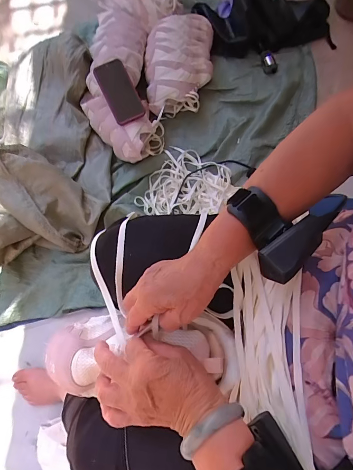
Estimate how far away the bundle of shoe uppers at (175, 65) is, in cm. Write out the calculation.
Opposite edges: (175, 14), (173, 116)
Real span ~ 32.2 cm
Span in the image = sqrt((175 - 173)**2 + (116 - 14)**2) = 102 px
Focal length ~ 300 px
Distance from the camera = focal length * real span / span in the image = 300 * 32.2 / 102 = 94.7 cm
